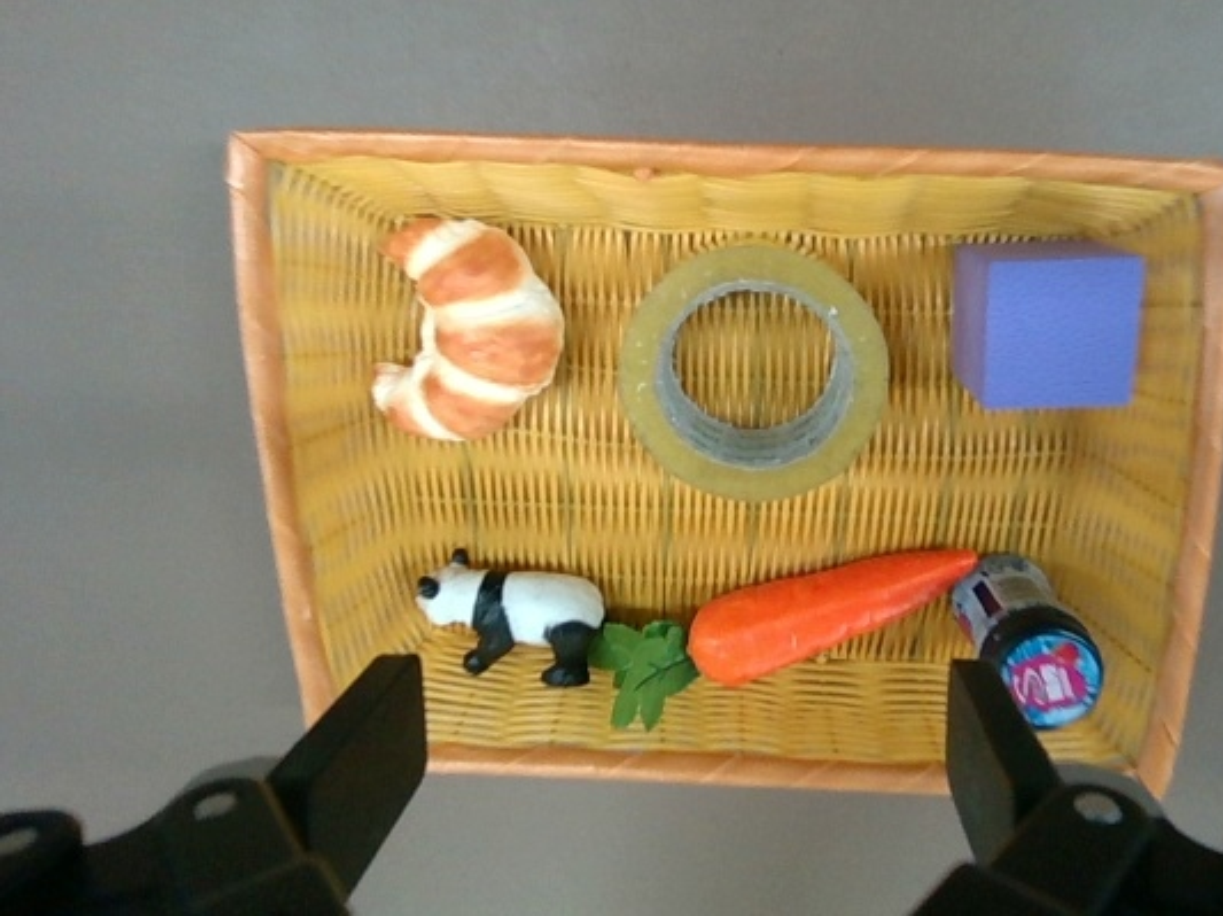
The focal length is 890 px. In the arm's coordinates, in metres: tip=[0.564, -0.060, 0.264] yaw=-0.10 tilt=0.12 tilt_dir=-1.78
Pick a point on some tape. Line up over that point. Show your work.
Tape: pixel (742, 462)
Where the gripper would land: (726, 393)
Gap right in the image ≈ 0.007 m
Gap up in the image ≈ -0.021 m
Image right, in the arm's axes = (cos(yaw), sin(yaw)) = (cos(-0.10), sin(-0.10)) = (0.995, -0.100)
Image up, in the arm's axes = (-sin(yaw), cos(yaw)) = (0.100, 0.995)
Move = gap right × image right + gap up × image up = 0.007 × (0.995, -0.100) + (-0.021) × (0.100, 0.995) = (0.005, -0.022) m
New position = tip + move = (0.564, -0.060) + (0.005, -0.022) = (0.569, -0.082) m
Distance to move = √(0.005² + (-0.022)²) = 0.023 m
Already lined up (within 0.02 m)? 0.023 ≥ 0.02, so no
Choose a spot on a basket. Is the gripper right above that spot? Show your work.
Basket: pixel (1104, 492)
Where the gripper would land: (726, 393)
Gap right in the image ≈ 0.175 m
Gap up in the image ≈ -0.046 m
Image right, in the arm's axes = (cos(yaw), sin(yaw)) = (cos(-0.10), sin(-0.10)) = (0.995, -0.100)
Image up, in the arm's axes = (-sin(yaw), cos(yaw)) = (0.100, 0.995)
Move = gap right × image right + gap up × image up = 0.175 × (0.995, -0.100) + (-0.046) × (0.100, 0.995) = (0.170, -0.063) m
New position = tip + move = (0.564, -0.060) + (0.170, -0.063) = (0.734, -0.123) m
Distance to move = √(0.170² + (-0.063)²) = 0.181 m
Lined up (within 0.02 m)? 0.181 ≥ 0.02, so no
